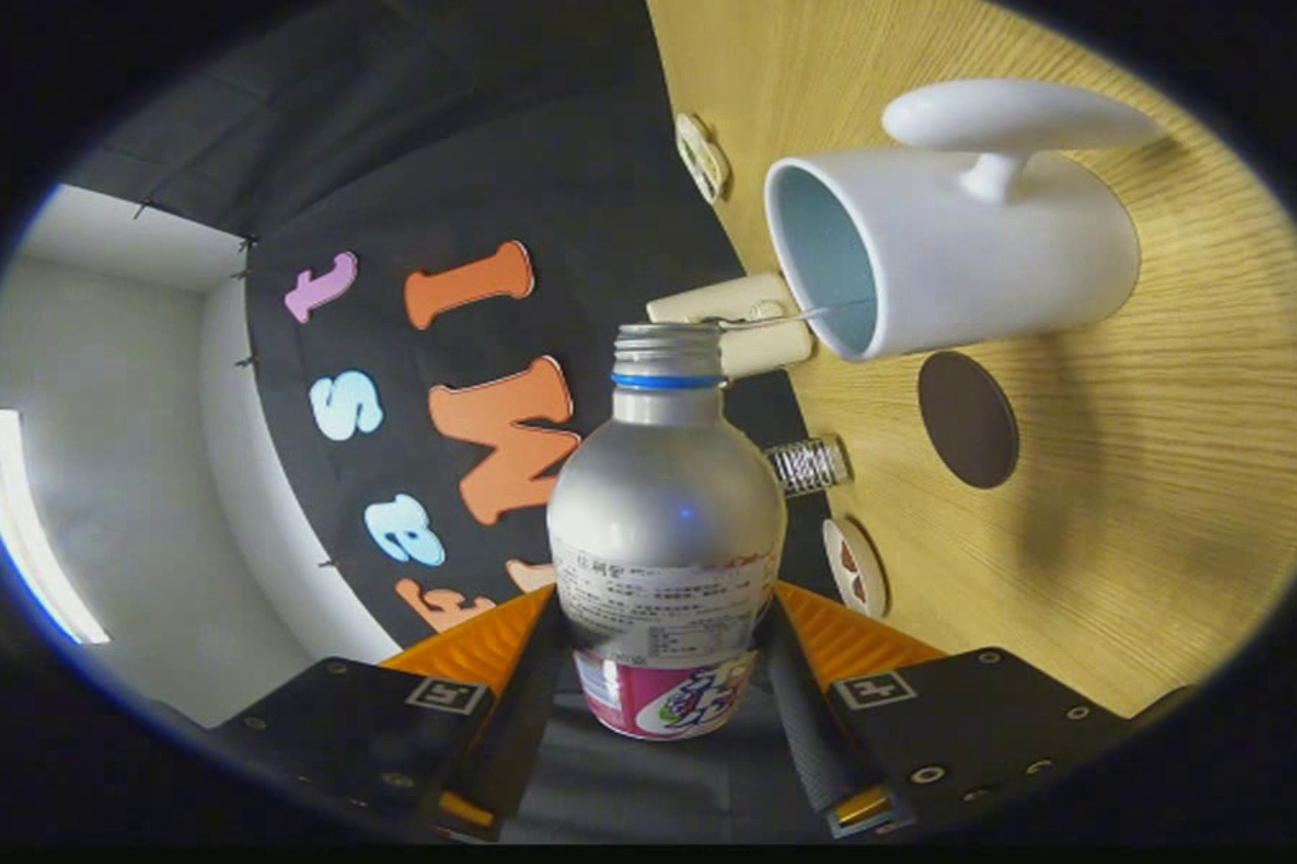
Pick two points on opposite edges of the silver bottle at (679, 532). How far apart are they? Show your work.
Physical size ≈ 5.7 cm
Opposite edges: (550, 532), (784, 532)
Apparent size = 784 - 550 = 234 px
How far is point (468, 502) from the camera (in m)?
0.926
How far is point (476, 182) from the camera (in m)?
0.813
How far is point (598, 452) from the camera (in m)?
0.111
